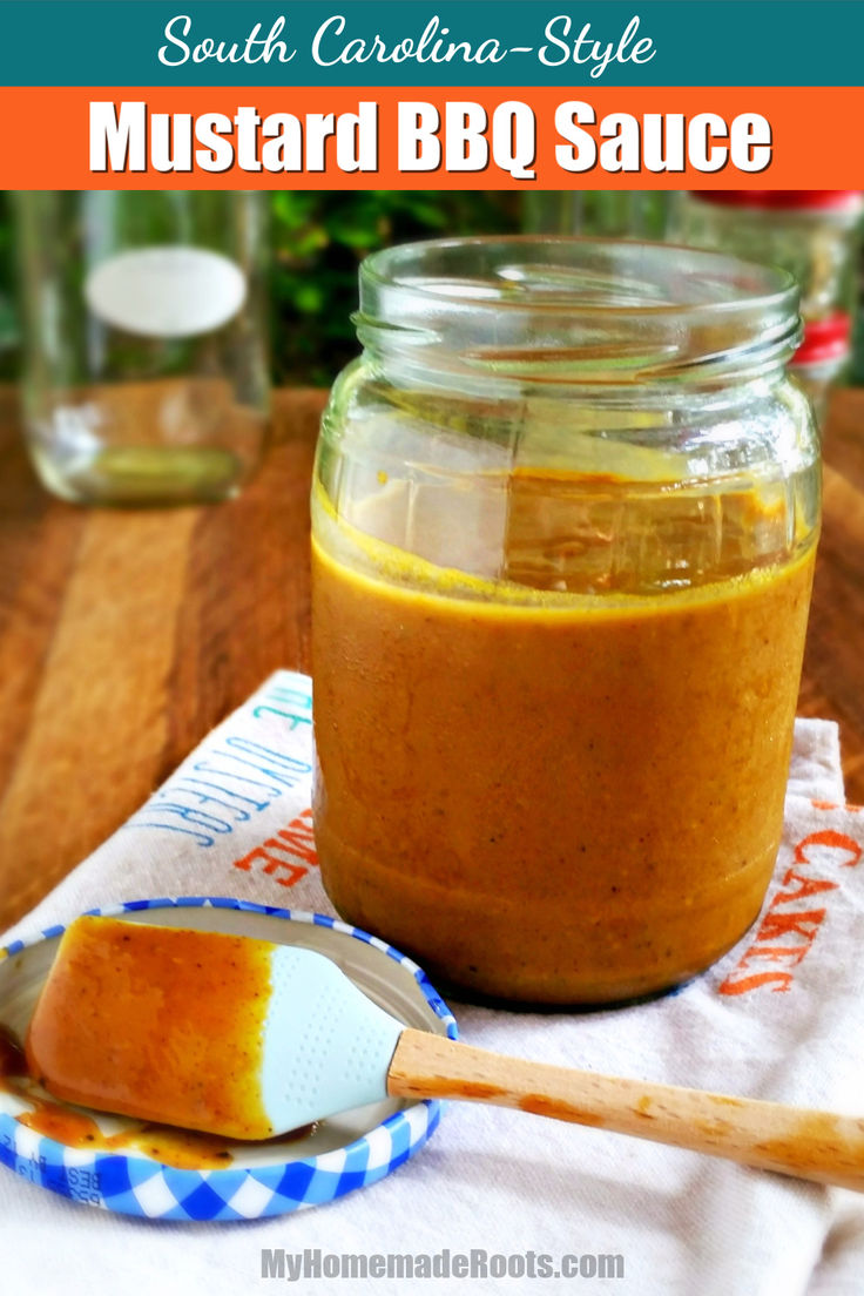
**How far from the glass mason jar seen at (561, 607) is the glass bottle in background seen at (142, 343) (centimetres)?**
37.1 centimetres.

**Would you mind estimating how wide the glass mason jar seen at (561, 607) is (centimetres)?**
8.4 centimetres.

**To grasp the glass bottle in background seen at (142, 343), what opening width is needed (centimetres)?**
7.8 centimetres.

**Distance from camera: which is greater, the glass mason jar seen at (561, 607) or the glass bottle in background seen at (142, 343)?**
The glass bottle in background.

